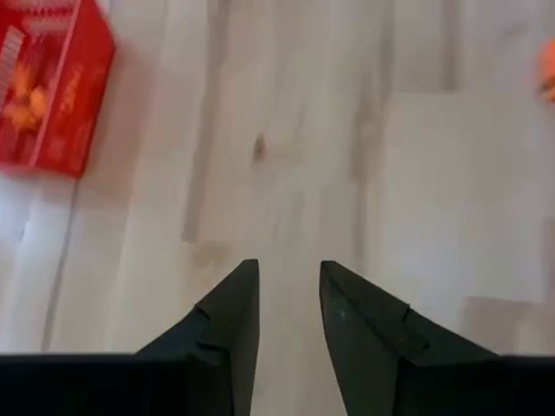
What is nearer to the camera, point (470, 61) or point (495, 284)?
point (495, 284)

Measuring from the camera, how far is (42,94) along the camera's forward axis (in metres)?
0.28

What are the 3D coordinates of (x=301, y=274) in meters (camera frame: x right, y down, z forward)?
(0.014, 0.042, 0.235)

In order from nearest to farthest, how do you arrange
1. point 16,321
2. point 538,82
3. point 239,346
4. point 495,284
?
point 239,346 → point 495,284 → point 538,82 → point 16,321

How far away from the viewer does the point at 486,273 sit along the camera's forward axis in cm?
21.8

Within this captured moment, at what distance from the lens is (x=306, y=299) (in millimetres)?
231

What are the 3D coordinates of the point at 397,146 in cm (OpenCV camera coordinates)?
(7.6, -4.0, 24.4)

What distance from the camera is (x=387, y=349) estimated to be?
6.4 cm

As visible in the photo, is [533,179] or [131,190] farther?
[131,190]

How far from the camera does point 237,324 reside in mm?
67

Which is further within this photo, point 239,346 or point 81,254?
point 81,254

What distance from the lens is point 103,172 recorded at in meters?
0.28

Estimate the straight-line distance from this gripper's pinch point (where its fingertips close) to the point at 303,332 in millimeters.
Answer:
130

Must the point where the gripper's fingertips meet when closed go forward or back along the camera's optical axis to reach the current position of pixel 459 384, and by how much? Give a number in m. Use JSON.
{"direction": "back", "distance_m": 0.063}

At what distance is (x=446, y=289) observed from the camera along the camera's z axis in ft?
0.72

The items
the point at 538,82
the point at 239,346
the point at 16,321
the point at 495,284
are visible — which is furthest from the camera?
the point at 16,321

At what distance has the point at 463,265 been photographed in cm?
22.1

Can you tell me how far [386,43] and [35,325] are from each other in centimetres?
31.8

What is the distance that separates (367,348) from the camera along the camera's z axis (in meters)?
0.07

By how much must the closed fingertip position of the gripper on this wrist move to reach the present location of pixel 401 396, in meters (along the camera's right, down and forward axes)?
(0.016, 0.010, -0.049)

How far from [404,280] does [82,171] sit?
0.789 feet

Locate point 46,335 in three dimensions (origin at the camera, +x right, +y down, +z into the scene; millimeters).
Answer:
(-164, 91, 254)

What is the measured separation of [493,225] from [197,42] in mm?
244

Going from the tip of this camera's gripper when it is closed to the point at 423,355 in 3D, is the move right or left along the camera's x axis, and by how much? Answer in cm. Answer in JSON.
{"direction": "right", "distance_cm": 1.9}

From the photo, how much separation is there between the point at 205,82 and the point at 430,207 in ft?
0.59

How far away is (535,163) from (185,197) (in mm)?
220
